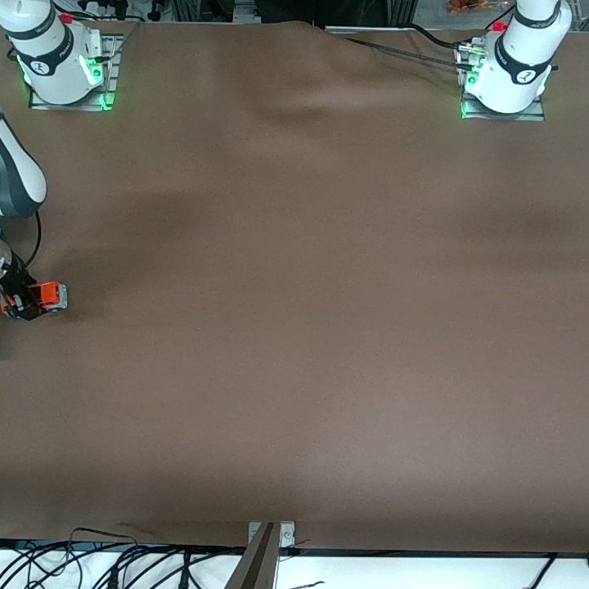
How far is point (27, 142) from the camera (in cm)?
122.5
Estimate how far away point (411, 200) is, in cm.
117.4
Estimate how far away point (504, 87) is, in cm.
118.9
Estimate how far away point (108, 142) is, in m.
1.215
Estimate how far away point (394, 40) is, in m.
1.312
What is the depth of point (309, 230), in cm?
114.8
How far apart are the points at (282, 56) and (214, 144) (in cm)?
28.5
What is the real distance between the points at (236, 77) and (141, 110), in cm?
23.6
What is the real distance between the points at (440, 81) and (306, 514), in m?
1.011
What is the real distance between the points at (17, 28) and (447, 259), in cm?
98.6
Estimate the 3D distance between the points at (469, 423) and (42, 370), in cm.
83.9
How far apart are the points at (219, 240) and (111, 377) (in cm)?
35.6
